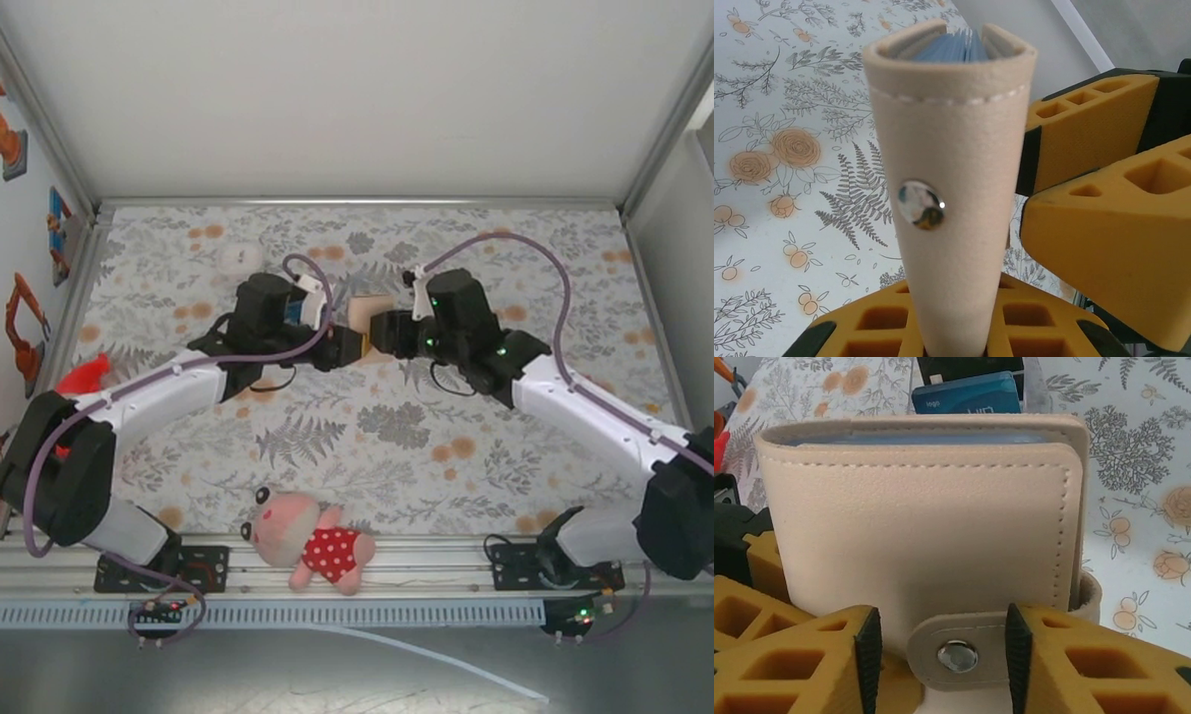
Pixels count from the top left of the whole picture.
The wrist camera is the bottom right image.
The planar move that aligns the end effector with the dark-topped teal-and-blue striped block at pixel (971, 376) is 2 cm right and 0 cm up.
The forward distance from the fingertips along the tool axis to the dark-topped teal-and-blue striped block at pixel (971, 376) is 25 cm.
